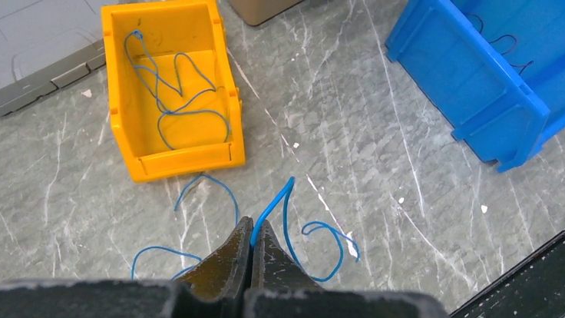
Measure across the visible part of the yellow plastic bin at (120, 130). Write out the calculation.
Physical size ≈ 12.3 cm
Opposite edges: (108, 96), (235, 80)
Apparent size = √((235 - 108)² + (96 - 80)²) = 128 px
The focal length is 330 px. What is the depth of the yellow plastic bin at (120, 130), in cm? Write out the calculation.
Depth = focal length × physical size / apparent size = 330 × 12.3 / 128 = 31.7 cm
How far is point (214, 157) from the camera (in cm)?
35.0
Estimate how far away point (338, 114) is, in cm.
42.1
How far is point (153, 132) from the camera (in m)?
0.385
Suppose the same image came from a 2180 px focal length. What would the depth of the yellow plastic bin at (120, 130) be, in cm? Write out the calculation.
Depth = focal length × physical size / apparent size = 2180 × 12.3 / 128 = 209.5 cm
